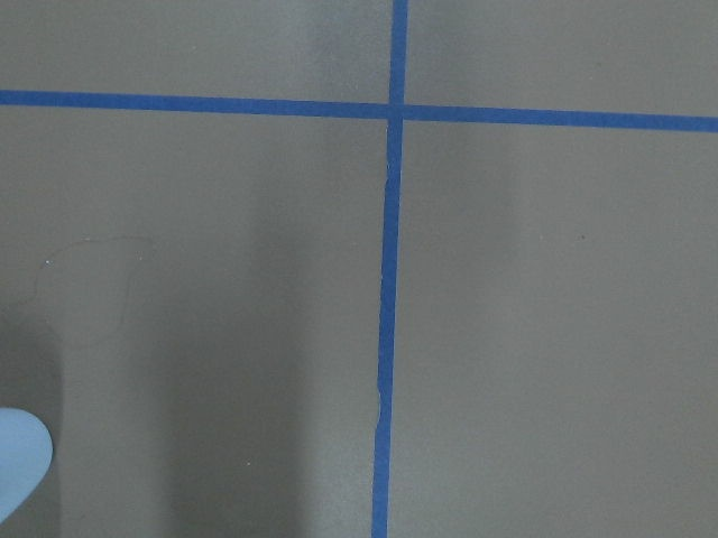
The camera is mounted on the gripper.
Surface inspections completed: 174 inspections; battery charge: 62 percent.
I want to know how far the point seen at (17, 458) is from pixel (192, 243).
16.4 cm
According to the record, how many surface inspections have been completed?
The record states that 174 inspections have been completed.
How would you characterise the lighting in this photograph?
The lighting is rather dim, with soft shadows falling across the surface.
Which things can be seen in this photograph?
A grey surface, two crossing blue lines, a pale blue rounded shape, a thin hair-like strand and a few small specks are visible.
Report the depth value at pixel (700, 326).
34.0 cm
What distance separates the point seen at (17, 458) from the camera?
30.7 cm
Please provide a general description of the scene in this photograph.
The photograph shows a flat grey surface crossed by two straight blue lines, one running horizontally and the other running vertically. A smooth, pale blue rounded shape enters the view at the lower left edge. The remainder of the surface is largely bare, apart from a few small specks and a thin hair-like strand.
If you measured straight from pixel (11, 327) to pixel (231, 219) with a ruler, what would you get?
16.0 cm
